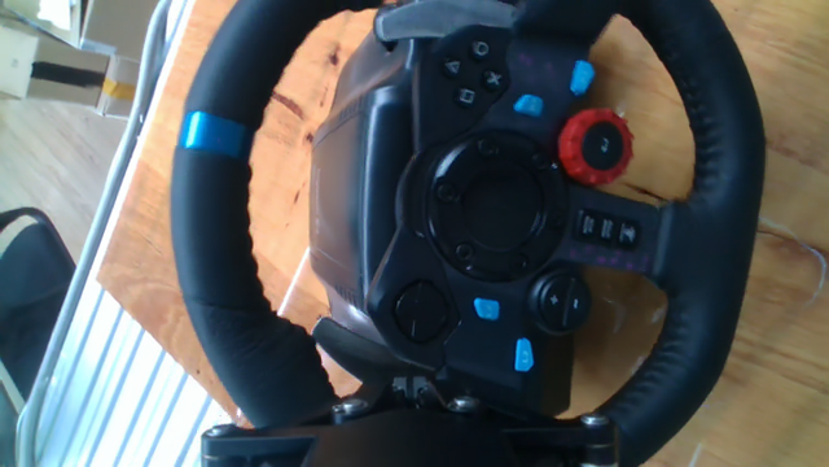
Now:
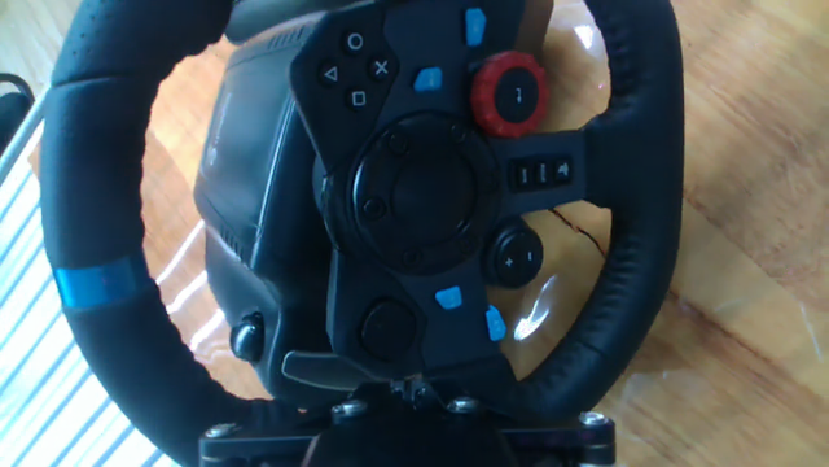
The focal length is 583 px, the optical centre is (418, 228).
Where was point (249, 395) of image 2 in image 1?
hidden
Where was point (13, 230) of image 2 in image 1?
[99, 350]
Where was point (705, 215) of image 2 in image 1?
[796, 158]
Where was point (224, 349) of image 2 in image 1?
hidden
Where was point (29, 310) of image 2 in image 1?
[135, 423]
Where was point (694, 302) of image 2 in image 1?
[810, 241]
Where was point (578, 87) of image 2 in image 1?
[635, 72]
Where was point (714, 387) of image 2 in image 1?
out of view
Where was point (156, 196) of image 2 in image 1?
hidden
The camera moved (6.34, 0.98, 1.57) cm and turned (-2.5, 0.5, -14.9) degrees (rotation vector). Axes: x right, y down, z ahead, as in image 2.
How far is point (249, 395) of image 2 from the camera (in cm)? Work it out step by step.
Match in image 1: hidden, so can't triangulate
Estimated depth ≈ 49.1 cm
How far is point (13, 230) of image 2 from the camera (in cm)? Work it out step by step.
Match in image 1: (99, 350)
Lens distortion: small
Corrected for the turn = (99, 350) rotated by (2.5, -0.5, 14.9) degrees = (77, 238)
Shift in x = 77 - 13 = 64 px
Pixels from centre = 77 - 418 = -341 px
Depth = (focal length × move right - pixels from centre × move ahead) / shift = (583 × 6.34 - (-341) × 1.57) / 64 = (3696.22 - (-535.37)) / 64 = 4231.59 / 64 = 66.1 cm
